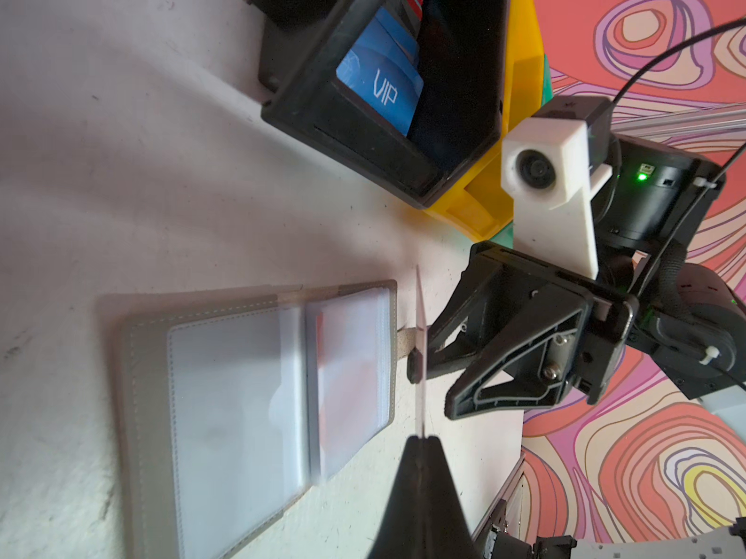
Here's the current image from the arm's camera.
In the hand cam, gripper up or down to aim squarely at the yellow bin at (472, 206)?
up
Along the viewing direction, how far away is the yellow bin? Round it.
26 cm
Before grasping the yellow bin, should you move the gripper right?
yes
